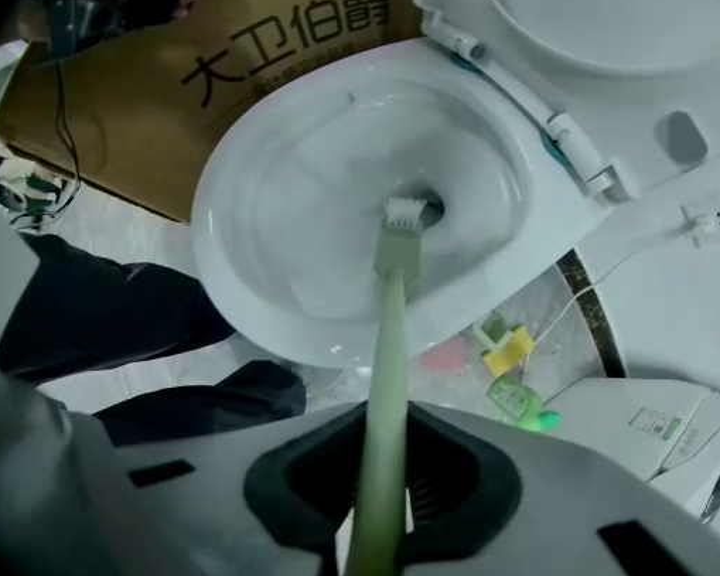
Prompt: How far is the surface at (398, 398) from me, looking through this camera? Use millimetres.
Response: 94 millimetres

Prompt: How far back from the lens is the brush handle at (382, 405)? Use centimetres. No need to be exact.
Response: 9 centimetres

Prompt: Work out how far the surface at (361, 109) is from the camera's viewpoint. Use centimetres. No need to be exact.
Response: 26 centimetres

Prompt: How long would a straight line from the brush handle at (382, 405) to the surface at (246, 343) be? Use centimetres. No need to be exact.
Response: 60 centimetres

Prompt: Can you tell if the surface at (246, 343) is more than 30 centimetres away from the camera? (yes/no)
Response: yes

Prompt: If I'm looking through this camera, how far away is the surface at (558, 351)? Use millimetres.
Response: 451 millimetres

